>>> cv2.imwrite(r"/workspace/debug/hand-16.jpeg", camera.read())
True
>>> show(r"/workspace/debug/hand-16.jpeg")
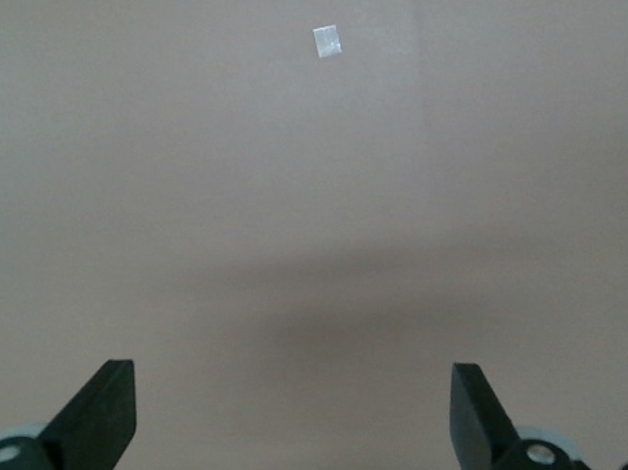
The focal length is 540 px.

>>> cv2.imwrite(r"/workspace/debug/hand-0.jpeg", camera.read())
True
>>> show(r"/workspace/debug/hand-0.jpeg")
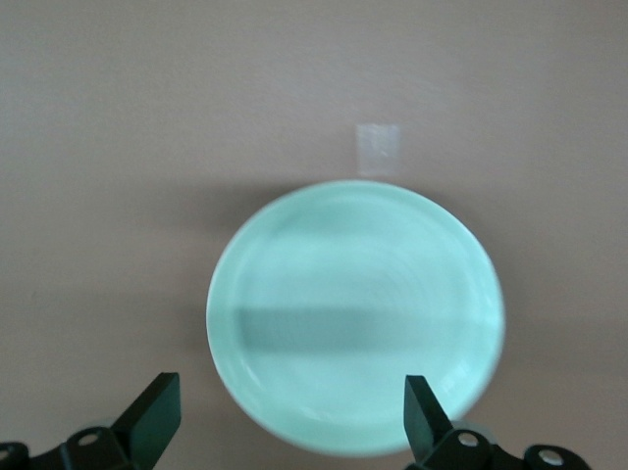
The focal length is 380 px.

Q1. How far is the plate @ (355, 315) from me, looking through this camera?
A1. 26 cm

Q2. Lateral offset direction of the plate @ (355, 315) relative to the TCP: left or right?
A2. Right

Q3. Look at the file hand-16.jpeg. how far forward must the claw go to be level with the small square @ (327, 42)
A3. 41 cm

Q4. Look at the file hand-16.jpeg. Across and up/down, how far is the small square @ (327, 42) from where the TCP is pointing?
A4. Right: 1 cm / up: 16 cm

